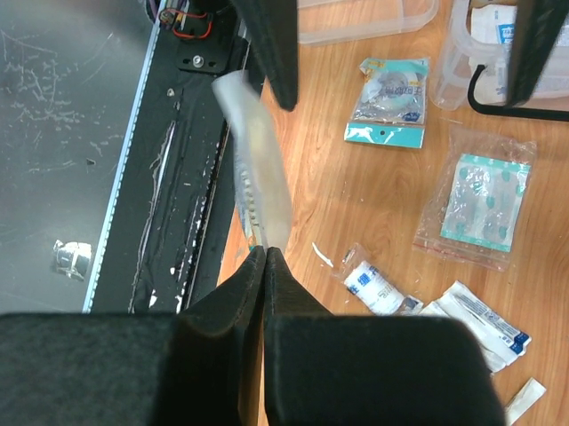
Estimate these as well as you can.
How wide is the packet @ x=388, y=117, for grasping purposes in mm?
~68 mm.
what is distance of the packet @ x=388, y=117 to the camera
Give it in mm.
~360 mm.
